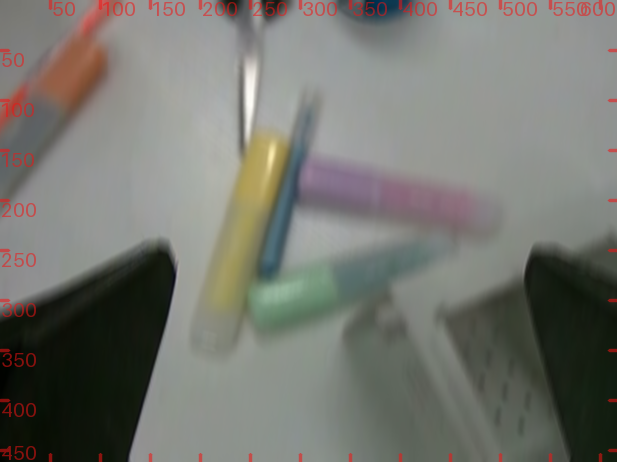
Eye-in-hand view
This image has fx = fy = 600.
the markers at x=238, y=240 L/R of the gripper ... left
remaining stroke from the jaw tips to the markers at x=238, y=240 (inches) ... 4
